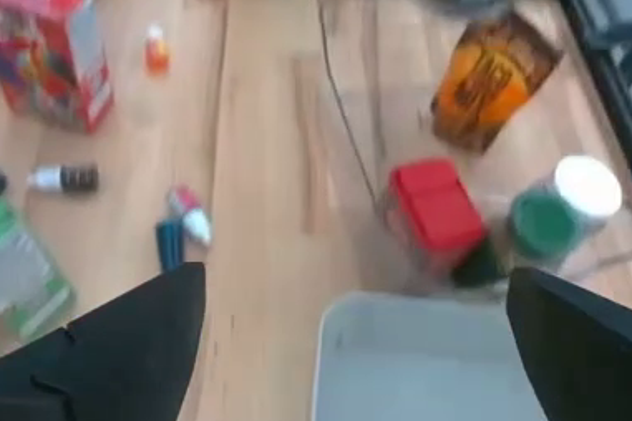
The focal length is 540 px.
**If the orange packet at [505, 57] were pushed to the right in the image, would it end up nearer the photo's centre?**
no

**Should a rope on the white perforated bin at [430, 420] be pulled leftwards to centre it in the frame?**
yes

